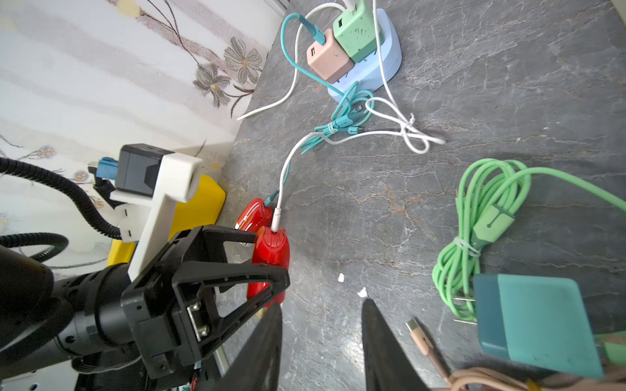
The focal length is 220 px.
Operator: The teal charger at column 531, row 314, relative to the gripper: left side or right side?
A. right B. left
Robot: A.
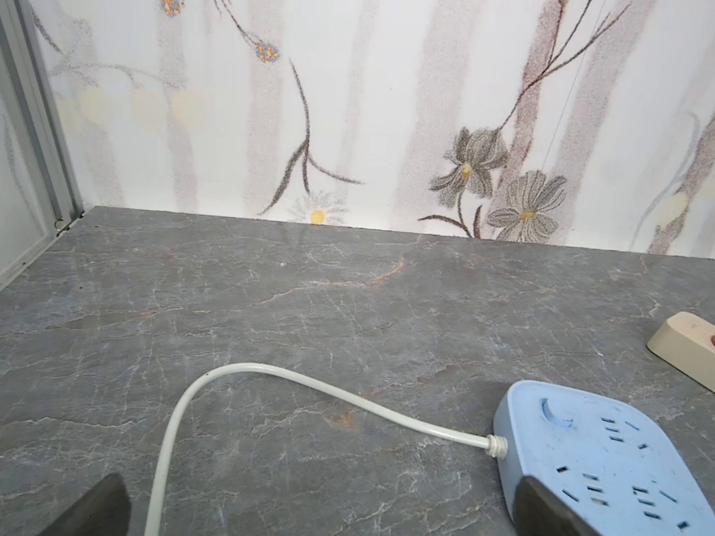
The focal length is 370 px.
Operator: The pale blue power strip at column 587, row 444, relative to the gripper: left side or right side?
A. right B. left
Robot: A.
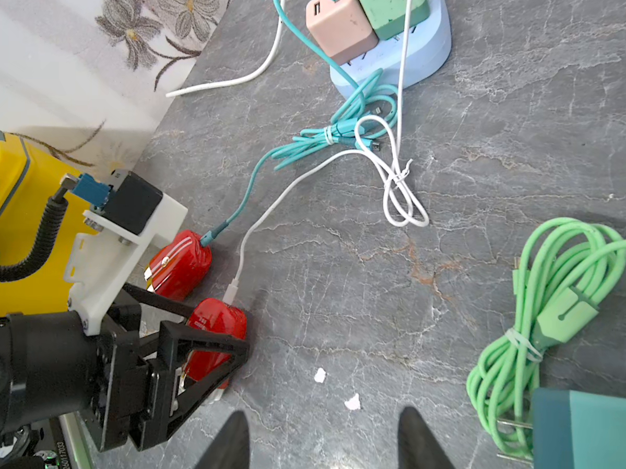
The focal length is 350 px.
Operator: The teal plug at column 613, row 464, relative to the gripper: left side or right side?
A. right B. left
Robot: A.
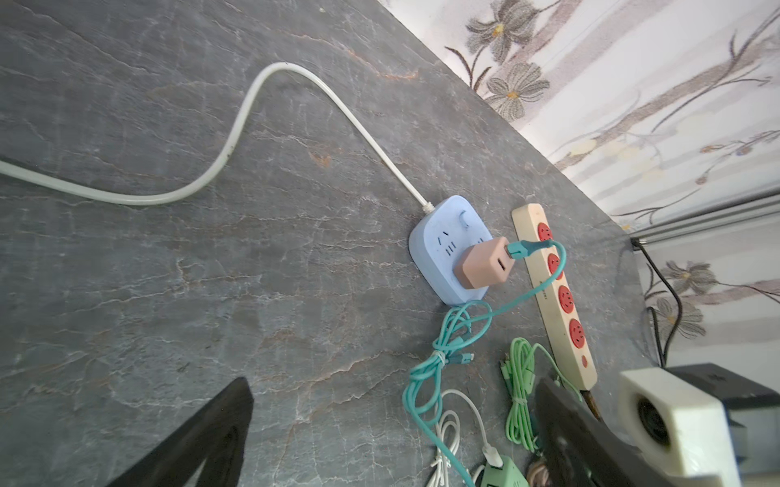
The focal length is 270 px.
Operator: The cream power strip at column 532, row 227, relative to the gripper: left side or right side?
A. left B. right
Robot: B.
